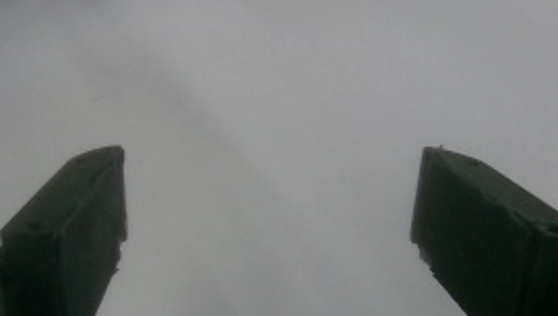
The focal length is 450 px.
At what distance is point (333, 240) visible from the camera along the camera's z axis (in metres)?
0.203

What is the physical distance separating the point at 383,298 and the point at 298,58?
0.154 m

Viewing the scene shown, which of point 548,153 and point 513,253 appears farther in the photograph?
point 548,153

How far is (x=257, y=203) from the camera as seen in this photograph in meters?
0.210

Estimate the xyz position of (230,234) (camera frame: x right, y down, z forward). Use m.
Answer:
(-0.022, 0.034, 0.198)

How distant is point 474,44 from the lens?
0.312 m

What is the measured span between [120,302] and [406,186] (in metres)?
0.141

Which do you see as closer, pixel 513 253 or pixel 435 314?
pixel 513 253

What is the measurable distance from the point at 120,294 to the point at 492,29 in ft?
0.975

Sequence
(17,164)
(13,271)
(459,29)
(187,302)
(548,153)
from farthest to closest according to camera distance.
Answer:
(459,29) → (548,153) → (17,164) → (187,302) → (13,271)

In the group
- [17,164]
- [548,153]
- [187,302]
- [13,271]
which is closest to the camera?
[13,271]

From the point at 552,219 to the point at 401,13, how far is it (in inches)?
11.07

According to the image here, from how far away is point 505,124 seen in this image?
26.4 cm

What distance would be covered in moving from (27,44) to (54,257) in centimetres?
24.9

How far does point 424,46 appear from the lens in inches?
12.02

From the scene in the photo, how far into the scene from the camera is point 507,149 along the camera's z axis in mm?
251

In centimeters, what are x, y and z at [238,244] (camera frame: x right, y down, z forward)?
(-1.8, 3.8, 19.5)

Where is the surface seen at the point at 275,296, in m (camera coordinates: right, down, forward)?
(-0.002, 0.056, 0.183)

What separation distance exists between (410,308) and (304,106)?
0.388 feet

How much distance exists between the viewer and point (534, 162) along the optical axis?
9.75 inches

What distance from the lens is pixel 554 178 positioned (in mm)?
241

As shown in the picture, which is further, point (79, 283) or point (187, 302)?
point (187, 302)

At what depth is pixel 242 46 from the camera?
0.934 feet
